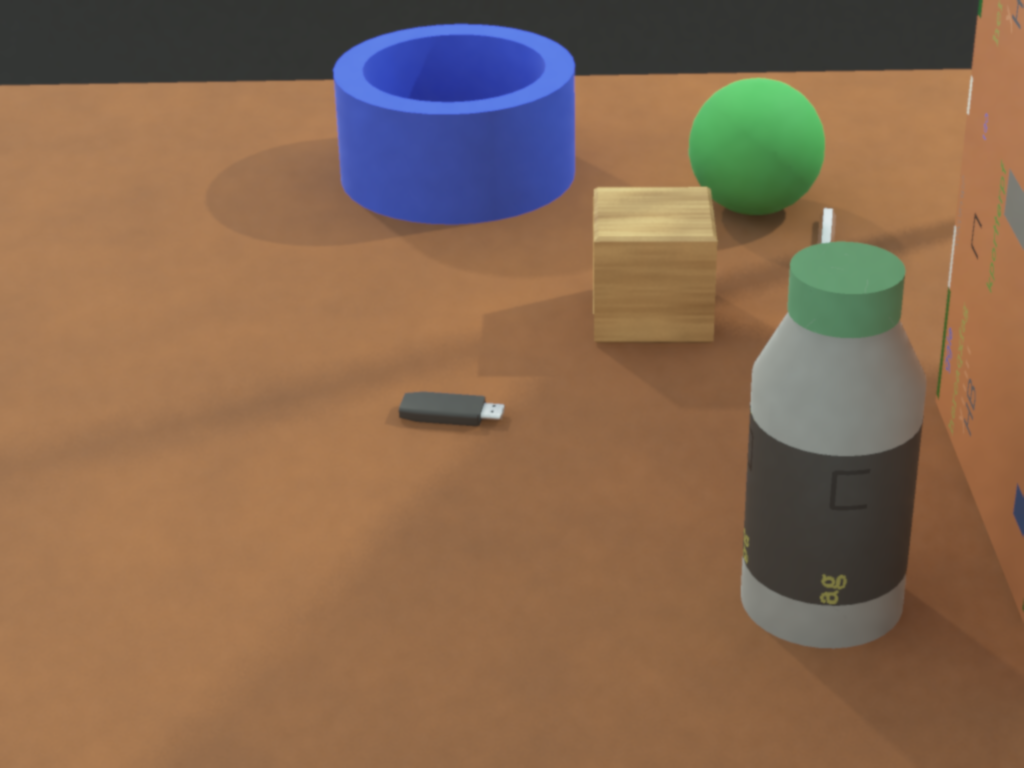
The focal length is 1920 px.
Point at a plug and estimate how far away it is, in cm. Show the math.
Location: (448, 408)
Endpoints: (400, 405), (503, 412)
Size in pixels = sqrt((503 - 400)^2 + (412 - 405)^2) = 103 px
Actual size: about 3.5 cm
Distance = focal length * actual size / size in pixels = 1920 * 3.5 / 103 = 65.2 cm
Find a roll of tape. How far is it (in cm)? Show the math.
Location: (456, 140)
Endpoints: (337, 124), (574, 124)
Size in pixels = 574 - 337 = 237 px
Actual size: about 9.7 cm
Distance = focal length * actual size / size in pixels = 1920 * 9.7 / 237 = 78.6 cm
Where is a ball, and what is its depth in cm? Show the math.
Location: (757, 146)
Endpoints: (757, 78), (757, 214)
Size in pixels = 214 - 78 = 136 px
Actual size: about 5.3 cm
Distance = focal length * actual size / size in pixels = 1920 * 5.3 / 136 = 74.8 cm
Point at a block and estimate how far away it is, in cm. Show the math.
Location: (654, 265)
Endpoints: (655, 187), (655, 342)
Size in pixels = 342 - 187 = 155 px
Actual size: about 5.8 cm
Distance = focal length * actual size / size in pixels = 1920 * 5.8 / 155 = 71.8 cm
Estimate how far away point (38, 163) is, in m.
0.84
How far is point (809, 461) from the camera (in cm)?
51.1
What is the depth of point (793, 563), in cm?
53.0
